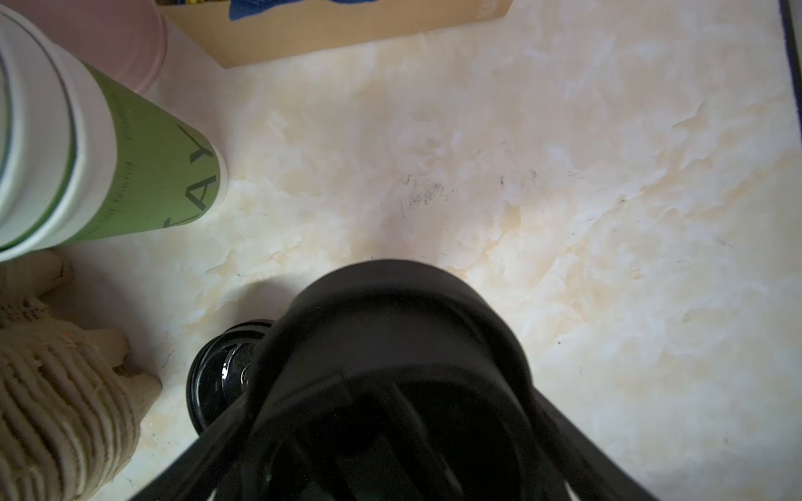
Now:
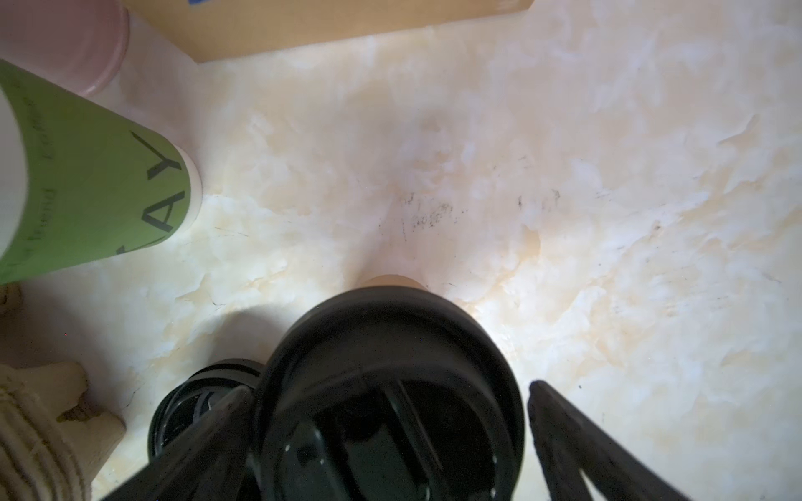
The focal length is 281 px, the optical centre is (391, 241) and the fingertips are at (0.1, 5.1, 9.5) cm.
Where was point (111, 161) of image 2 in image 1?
[166, 146]
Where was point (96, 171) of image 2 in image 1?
[157, 153]
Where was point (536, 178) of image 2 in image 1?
[516, 160]
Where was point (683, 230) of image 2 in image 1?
[645, 202]
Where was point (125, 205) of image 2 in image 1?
[174, 182]
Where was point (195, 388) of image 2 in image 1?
[226, 341]
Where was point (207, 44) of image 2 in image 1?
[234, 53]
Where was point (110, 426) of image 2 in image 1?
[150, 383]
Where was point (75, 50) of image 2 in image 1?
[125, 60]
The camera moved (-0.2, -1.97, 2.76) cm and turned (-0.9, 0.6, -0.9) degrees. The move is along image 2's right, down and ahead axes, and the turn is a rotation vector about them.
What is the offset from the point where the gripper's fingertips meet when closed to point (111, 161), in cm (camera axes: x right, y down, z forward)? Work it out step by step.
In image 1: (166, 146)
Lens distortion: small
Corrected for the turn = (166, 146) rotated by (0.9, -0.6, 0.9) degrees = (161, 137)
Parallax in x = 161 - 111 = 50 px
Pixels from centre = 161 - 391 = -230 px
Depth = (focal length * move right - pixels from centre * move ahead) / parallax = (281 * (-0.2) - (-230) * 2.76) / 50 = (-56.2 - (-634.8)) / 50 = 578.6 / 50 = 11.6 cm
Right of the camera ≈ -11.6 cm
Down from the camera ≈ -3.1 cm
Offset = (right, down, depth) - fingertips = (-11.6, -3.1, 11.6) - (0.1, 5.1, 9.5) = (-11.7, -8.2, 2.1) cm
Between the fingers? no
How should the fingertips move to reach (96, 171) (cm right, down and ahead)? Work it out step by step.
In image 1: (157, 153)
Lens distortion: small
Corrected for the turn = (157, 153) rotated by (0.9, -0.6, 0.9) degrees = (152, 144)
Parallax in x = 152 - 96 = 56 px
Pixels from centre = 152 - 391 = -239 px
Depth = (focal length * move right - pixels from centre * move ahead) / parallax = (281 * (-0.2) - (-239) * 2.76) / 56 = (-56.2 - (-659.64)) / 56 = 603.44 / 56 = 10.8 cm
Right of the camera ≈ -11.3 cm
Down from the camera ≈ -2.5 cm
Offset = (right, down, depth) - fingertips = (-11.3, -2.5, 10.8) - (0.1, 5.1, 9.5) = (-11.4, -7.6, 1.3) cm
Between the fingers? no
